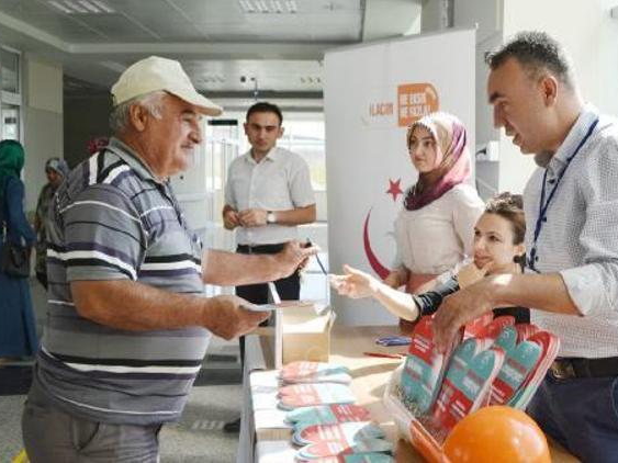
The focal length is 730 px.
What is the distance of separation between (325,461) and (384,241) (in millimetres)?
2743

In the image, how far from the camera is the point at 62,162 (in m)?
6.07

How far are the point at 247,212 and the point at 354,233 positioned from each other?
2.02ft

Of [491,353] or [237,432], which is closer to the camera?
[491,353]

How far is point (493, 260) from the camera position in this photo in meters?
2.14

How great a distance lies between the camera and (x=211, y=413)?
4.25 metres

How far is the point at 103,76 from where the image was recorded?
1293 cm

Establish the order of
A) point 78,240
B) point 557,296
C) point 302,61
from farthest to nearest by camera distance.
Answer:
1. point 302,61
2. point 78,240
3. point 557,296

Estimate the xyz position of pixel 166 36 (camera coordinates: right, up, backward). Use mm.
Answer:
(-1881, 2573, -9764)

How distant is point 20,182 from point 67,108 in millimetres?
13481

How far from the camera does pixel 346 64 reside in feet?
13.7

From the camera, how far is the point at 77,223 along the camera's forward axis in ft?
4.80

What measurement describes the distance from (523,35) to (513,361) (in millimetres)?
643

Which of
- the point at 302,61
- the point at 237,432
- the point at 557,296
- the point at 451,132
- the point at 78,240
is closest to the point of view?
the point at 557,296

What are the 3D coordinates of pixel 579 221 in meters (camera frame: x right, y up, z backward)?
(0.53, 0.02, -1.41)

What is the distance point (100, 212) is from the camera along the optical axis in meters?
1.46

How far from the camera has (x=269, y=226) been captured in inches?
165

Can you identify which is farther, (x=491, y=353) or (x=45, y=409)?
(x=45, y=409)

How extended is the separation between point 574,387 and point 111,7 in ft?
24.9

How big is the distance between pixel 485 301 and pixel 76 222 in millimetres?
809

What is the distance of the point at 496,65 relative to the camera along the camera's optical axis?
1.46 metres

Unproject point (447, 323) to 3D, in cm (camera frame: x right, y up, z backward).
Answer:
(23, -15, -120)
